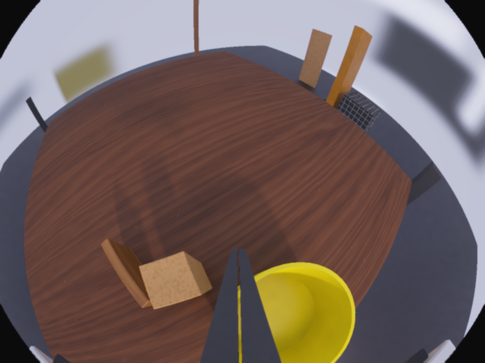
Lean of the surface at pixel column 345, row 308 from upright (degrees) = 1
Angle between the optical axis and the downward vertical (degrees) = 33
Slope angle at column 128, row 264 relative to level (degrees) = 90
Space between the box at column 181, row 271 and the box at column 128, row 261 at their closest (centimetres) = 2
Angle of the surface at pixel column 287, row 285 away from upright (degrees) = 90
